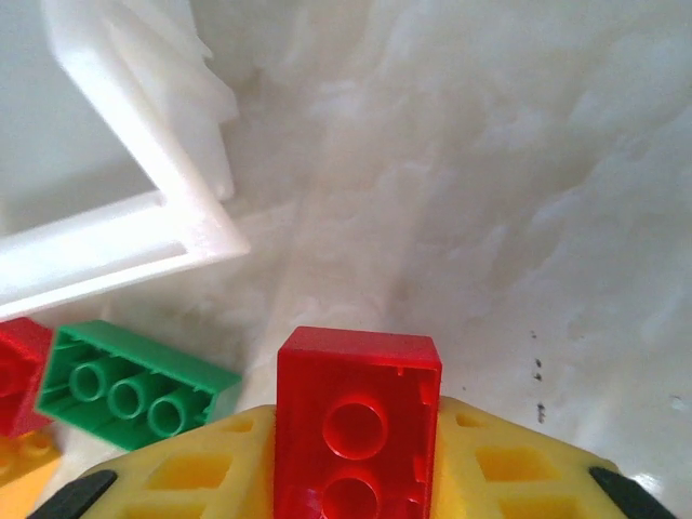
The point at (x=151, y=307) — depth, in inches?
6.5

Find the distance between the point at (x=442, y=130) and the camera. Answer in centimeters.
14.5

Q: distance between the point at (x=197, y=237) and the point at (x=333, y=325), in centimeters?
5.7

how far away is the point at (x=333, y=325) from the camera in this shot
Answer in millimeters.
151

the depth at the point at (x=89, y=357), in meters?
0.153

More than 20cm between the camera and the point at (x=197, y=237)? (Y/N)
N

